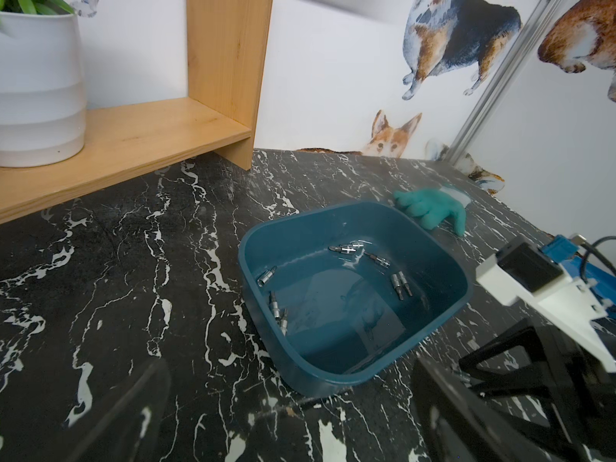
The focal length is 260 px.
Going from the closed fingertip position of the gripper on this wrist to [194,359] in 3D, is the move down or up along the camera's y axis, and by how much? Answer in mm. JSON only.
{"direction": "down", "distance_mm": 56}

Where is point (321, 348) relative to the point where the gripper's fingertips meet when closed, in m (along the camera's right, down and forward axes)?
(0.019, 0.060, 0.164)

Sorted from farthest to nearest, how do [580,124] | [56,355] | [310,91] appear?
[580,124], [310,91], [56,355]

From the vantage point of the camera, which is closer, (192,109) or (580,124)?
(192,109)

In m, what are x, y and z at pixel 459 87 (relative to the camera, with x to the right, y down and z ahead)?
(0.387, -0.346, 0.680)

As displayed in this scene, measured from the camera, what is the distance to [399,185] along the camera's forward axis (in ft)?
1.93

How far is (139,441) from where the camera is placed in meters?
0.08

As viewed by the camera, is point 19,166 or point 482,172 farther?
point 482,172

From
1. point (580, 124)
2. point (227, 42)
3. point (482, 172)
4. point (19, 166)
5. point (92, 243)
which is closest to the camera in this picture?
point (19, 166)

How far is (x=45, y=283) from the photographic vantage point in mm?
230

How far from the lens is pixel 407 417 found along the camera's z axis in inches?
9.51

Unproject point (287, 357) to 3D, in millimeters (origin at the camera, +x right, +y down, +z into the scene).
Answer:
(-16, 89, 196)

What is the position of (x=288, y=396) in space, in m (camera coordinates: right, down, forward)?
(-0.018, 0.133, 0.224)

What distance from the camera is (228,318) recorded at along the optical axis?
25.7 cm

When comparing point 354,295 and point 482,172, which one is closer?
point 354,295

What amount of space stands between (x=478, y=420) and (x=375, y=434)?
0.19m

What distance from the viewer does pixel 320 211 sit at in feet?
1.01

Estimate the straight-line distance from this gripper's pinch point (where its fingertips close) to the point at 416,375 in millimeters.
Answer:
44

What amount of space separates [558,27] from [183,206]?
2.943 feet

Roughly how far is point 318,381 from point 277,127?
494 millimetres

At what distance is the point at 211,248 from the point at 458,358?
1.017ft

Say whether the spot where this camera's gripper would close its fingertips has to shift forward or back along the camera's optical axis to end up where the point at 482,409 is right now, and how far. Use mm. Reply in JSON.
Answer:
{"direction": "back", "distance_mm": 23}

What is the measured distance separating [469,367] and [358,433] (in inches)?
5.35

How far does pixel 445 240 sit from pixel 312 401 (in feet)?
1.21

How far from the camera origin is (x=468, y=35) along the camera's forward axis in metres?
0.60

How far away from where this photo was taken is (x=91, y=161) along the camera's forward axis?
10.11 inches

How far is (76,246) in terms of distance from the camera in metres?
0.27
